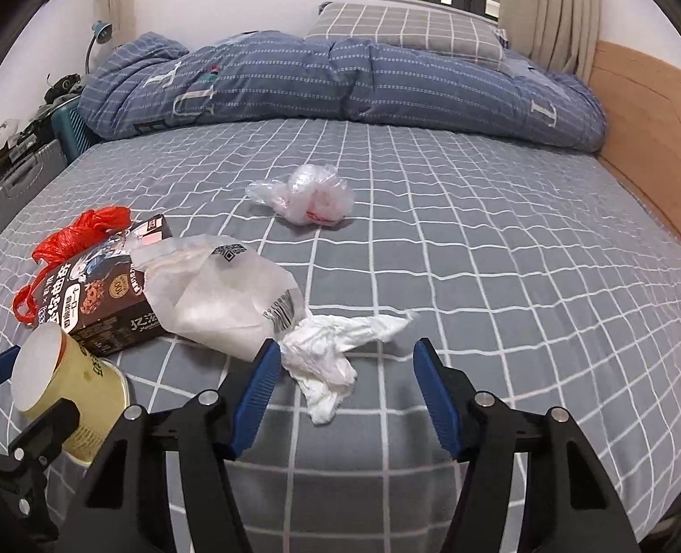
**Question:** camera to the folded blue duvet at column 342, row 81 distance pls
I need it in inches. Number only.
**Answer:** 19.9

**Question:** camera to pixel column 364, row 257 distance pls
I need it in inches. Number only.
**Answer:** 9.1

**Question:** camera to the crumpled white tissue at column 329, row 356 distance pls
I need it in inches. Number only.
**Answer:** 5.2

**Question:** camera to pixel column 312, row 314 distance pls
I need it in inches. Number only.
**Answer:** 7.5

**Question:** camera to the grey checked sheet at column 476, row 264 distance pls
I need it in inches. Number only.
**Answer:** 9.1

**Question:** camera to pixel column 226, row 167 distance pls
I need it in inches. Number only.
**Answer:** 15.4

